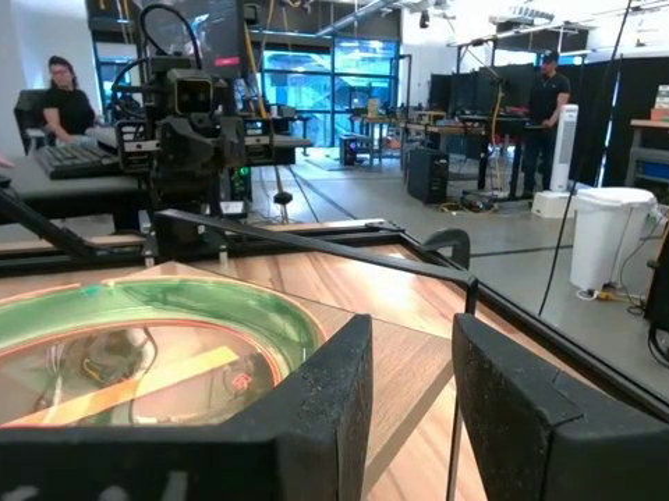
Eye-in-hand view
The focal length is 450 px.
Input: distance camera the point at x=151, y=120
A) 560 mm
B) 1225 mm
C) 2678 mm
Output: A
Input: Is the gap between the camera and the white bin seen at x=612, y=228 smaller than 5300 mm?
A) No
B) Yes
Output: B
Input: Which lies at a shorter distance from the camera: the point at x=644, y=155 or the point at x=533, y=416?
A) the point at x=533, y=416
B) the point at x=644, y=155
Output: A
